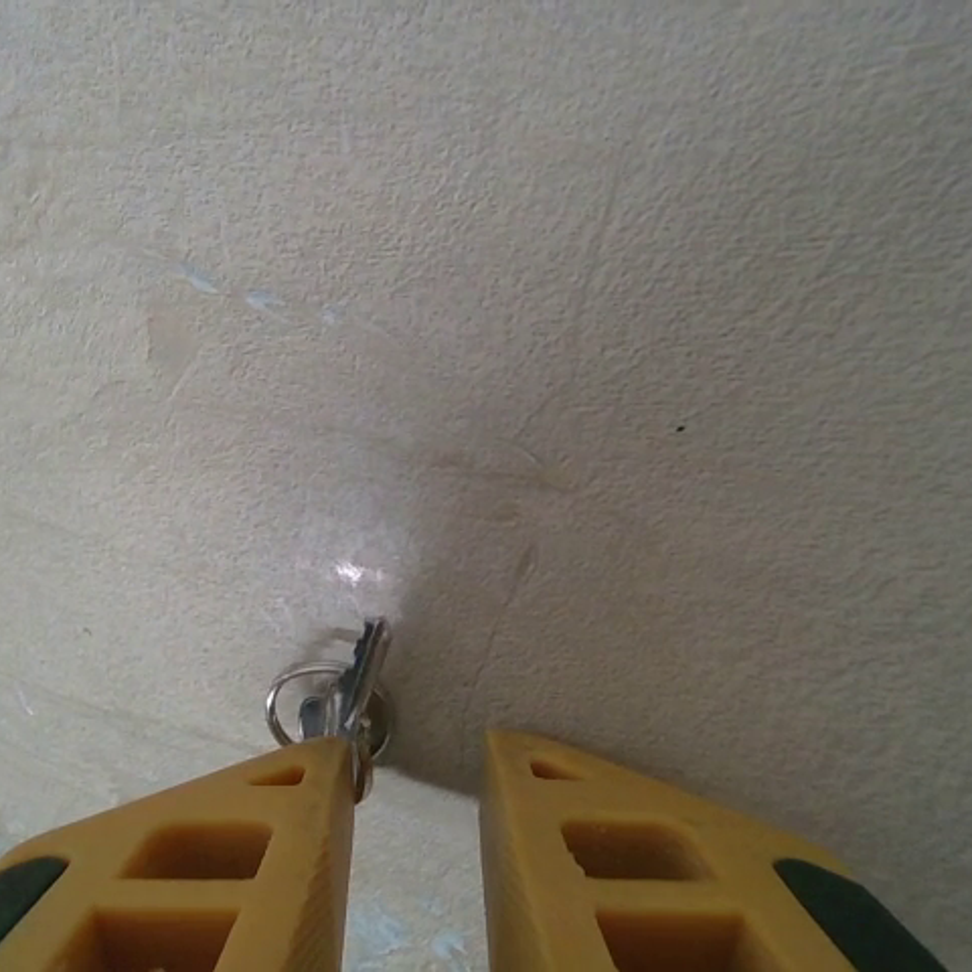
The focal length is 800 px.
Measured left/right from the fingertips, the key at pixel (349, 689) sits 9 mm to the left.
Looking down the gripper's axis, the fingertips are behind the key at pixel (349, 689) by 5 mm.
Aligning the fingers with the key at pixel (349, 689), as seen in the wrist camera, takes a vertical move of 7 mm up.
